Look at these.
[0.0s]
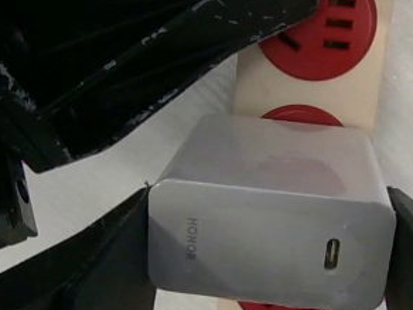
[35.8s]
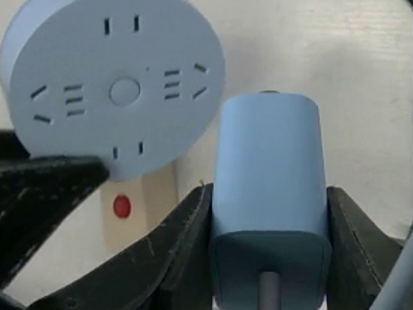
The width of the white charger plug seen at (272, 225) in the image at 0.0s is 2.1 inches.
